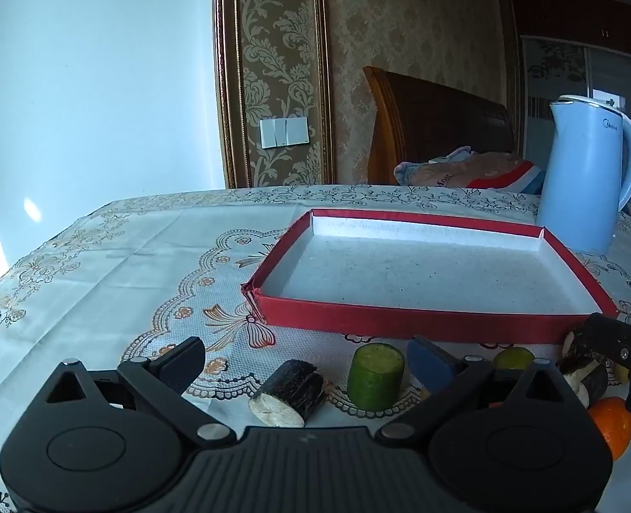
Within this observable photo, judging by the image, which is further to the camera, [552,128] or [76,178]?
[552,128]

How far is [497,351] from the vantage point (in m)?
0.201

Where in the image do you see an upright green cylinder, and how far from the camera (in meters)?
[374, 377], 0.162 meters

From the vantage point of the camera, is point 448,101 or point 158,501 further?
point 448,101

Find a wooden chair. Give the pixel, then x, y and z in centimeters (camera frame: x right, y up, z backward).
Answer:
(431, 127), at (54.0, 60.1, -130.5)

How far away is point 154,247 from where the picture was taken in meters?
0.387

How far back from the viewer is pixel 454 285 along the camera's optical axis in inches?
11.09

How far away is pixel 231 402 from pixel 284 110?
0.904 meters

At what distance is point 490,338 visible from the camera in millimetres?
204

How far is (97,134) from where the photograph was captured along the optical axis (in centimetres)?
63.8

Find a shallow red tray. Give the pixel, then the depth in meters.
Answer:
(393, 318), 0.209 meters

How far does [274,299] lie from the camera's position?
0.714 feet

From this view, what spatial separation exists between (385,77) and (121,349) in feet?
4.212

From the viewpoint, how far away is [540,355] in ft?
0.618

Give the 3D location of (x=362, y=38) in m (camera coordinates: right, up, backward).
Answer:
(0.196, 0.884, -1.041)

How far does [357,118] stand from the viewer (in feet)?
3.794

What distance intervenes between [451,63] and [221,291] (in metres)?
1.903

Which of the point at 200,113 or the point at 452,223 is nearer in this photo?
the point at 452,223

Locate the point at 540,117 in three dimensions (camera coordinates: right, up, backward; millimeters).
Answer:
(2487, 1538, -2545)

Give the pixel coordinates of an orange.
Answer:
[614,419]

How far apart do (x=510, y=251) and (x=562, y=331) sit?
0.171 meters
